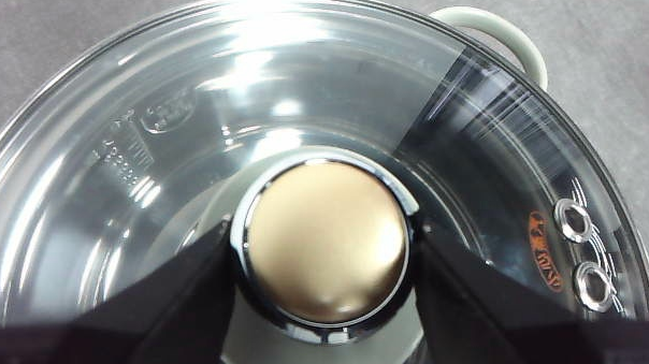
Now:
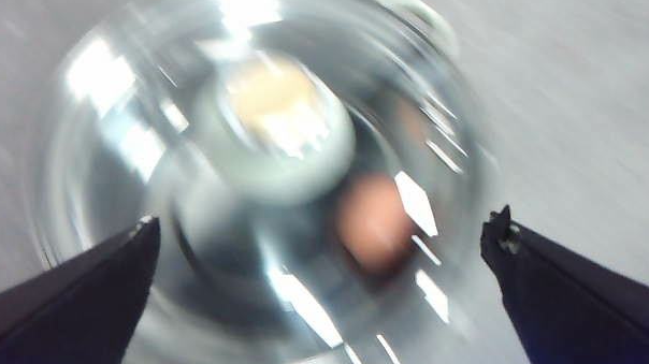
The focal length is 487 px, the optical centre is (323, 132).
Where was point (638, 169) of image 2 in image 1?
out of view
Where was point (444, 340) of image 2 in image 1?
out of view
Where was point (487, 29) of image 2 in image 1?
[556, 47]
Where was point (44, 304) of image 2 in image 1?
on the gripper
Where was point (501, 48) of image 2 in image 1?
[575, 72]
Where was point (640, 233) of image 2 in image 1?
out of view
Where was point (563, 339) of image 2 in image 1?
on the gripper
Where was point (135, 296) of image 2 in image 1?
on the gripper
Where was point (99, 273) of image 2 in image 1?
on the gripper
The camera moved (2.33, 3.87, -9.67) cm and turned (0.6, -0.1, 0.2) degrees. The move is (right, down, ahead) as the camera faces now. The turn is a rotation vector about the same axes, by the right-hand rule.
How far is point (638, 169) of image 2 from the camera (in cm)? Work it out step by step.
Same point in image 1: out of view, so can't triangulate
Depth by eye ≈ 44.3 cm
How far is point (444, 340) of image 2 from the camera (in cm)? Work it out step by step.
Same point in image 1: out of view, so can't triangulate
Depth by eye ≈ 36.4 cm
